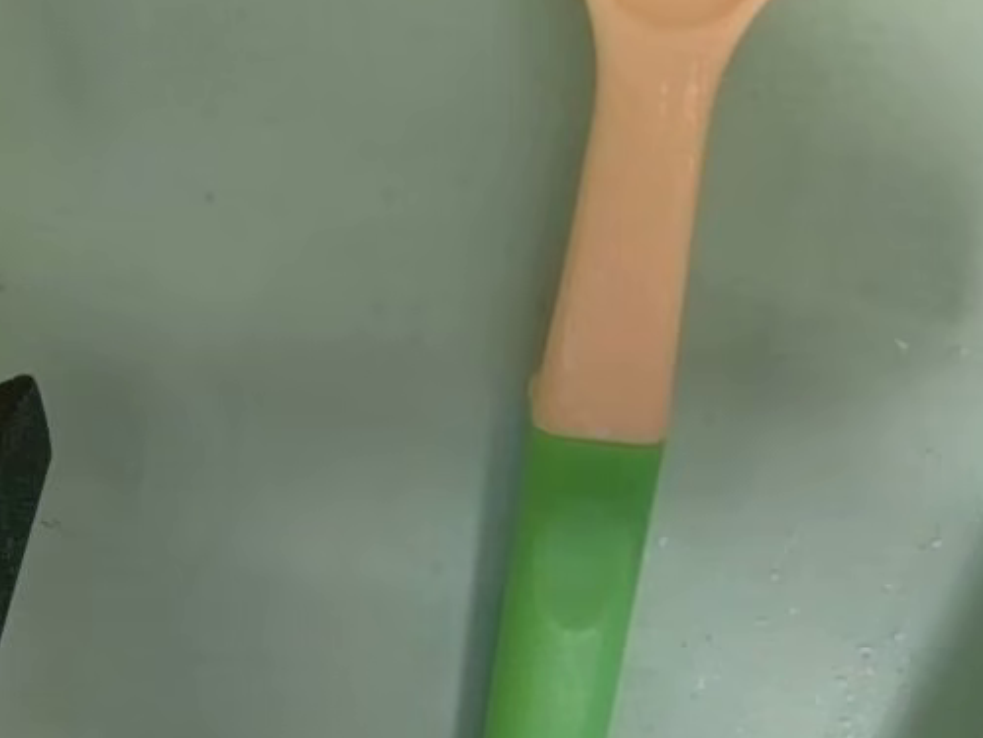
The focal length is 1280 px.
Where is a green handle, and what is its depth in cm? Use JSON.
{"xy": [586, 481], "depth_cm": 13.3}
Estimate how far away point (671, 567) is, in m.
0.152
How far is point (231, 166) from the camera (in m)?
0.135
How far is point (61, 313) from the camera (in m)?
0.141
